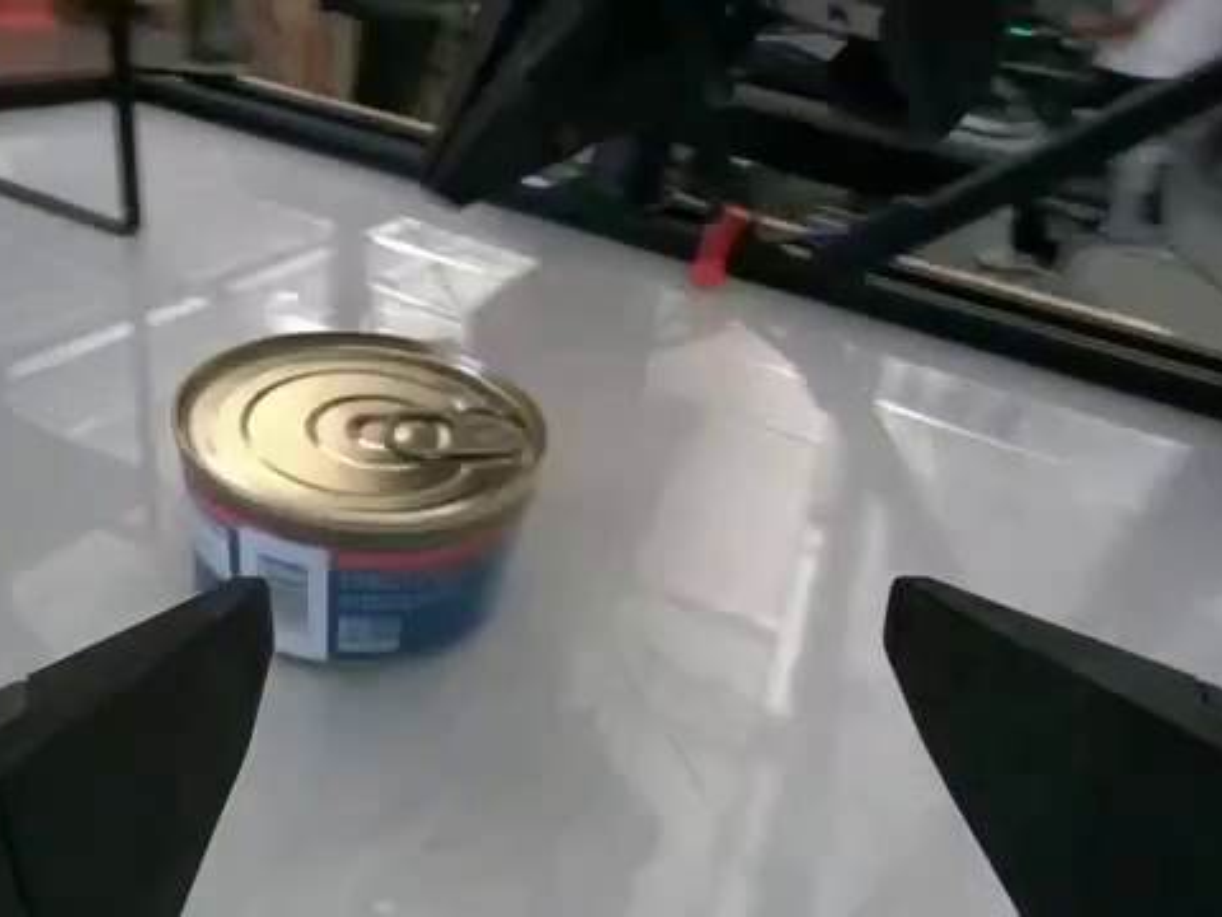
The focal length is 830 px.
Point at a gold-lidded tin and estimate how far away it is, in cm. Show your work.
Pixel: (362, 447)
Endpoints: (193, 502), (534, 485)
Size in pixels = √((534 - 193)² + (502 - 485)²) = 341 px
Actual size ≈ 6.9 cm
Depth = focal length × actual size / size in pixels = 830 × 6.9 / 341 = 16.8 cm
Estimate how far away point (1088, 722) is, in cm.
7.5
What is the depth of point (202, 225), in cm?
40.8
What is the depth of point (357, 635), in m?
0.169
